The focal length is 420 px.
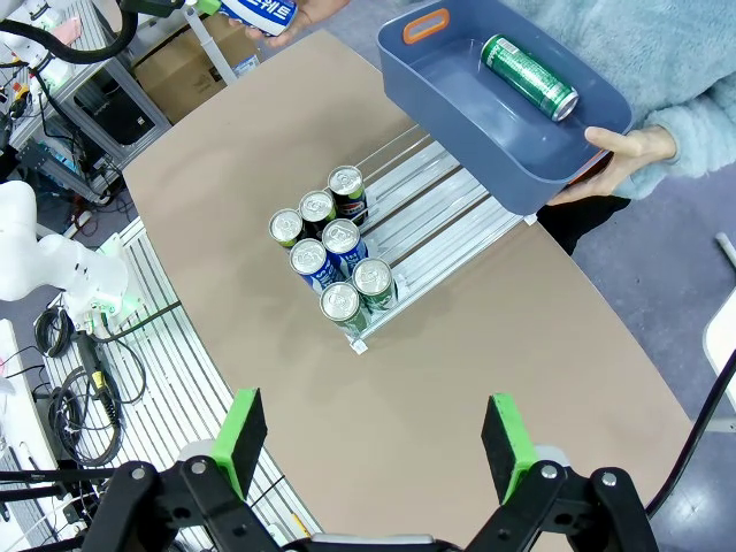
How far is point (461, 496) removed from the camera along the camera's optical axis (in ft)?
1.894

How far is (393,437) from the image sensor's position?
617mm

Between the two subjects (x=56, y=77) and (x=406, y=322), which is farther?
(x=56, y=77)

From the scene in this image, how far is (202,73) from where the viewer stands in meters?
1.771

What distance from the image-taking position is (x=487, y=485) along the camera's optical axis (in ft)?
1.888

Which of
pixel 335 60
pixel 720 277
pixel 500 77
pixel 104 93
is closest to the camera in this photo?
pixel 500 77

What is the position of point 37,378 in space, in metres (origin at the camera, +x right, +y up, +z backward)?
(-1.021, -0.287, -0.971)

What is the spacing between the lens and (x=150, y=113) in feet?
5.428

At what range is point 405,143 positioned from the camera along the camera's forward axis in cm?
75.1

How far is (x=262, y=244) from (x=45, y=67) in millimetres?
1357

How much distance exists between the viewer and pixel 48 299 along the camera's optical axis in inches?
71.48

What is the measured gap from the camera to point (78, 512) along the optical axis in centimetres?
73.0

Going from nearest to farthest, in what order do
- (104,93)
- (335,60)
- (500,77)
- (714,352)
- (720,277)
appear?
(500,77) < (714,352) < (335,60) < (720,277) < (104,93)

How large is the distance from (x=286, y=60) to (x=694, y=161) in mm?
846

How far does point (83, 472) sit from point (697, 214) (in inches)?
94.85

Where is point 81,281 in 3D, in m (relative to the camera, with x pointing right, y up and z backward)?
(-0.630, 0.011, -0.763)

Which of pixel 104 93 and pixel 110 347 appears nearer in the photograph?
pixel 110 347

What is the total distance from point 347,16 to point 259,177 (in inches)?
70.35

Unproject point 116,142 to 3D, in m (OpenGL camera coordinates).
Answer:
(-1.218, 0.703, -1.678)

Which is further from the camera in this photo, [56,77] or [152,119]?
[152,119]

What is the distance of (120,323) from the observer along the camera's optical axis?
879 mm

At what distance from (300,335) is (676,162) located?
2.052 ft

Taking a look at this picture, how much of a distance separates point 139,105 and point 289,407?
5.461 feet
